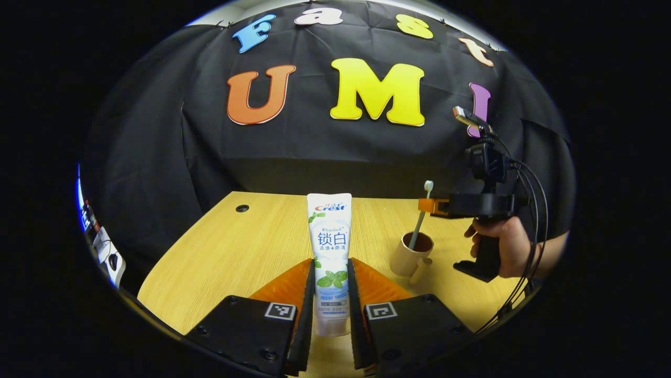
Seen from the camera, the point at (x=274, y=275) lies at a depth of 0.30 metres.
distance from the point at (x=352, y=174) to the point at (x=274, y=275) is roughly 0.45 metres
The point at (x=245, y=122) has a depth from the camera of 0.50 metres.
Of the point at (x=314, y=265) and the point at (x=262, y=184), nearest the camera position is the point at (x=314, y=265).
Between the point at (x=352, y=174) and the point at (x=327, y=94), the one more in the foreground is the point at (x=327, y=94).
From the viewpoint of this photo, the point at (x=405, y=134) is 0.52 metres away.
